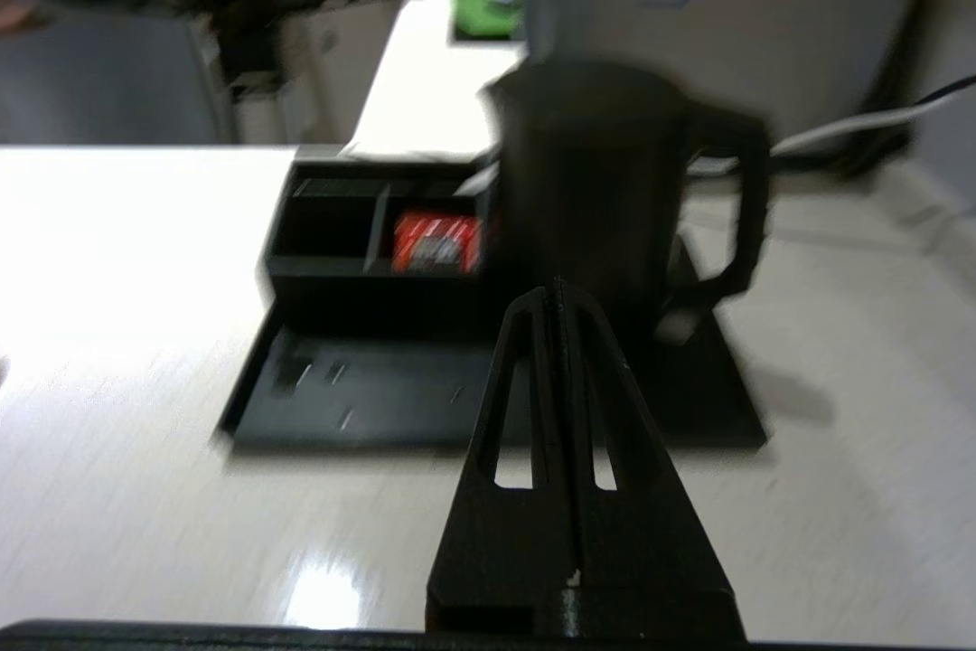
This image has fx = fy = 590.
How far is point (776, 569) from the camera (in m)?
0.310
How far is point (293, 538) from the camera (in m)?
0.330
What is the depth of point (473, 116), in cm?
72.9
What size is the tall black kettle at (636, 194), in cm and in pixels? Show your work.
Real size ≈ 16.4 cm
Edges: (496, 192), (768, 197)
Size in pixels = √((768 - 496)² + (197 - 192)²) = 272 px
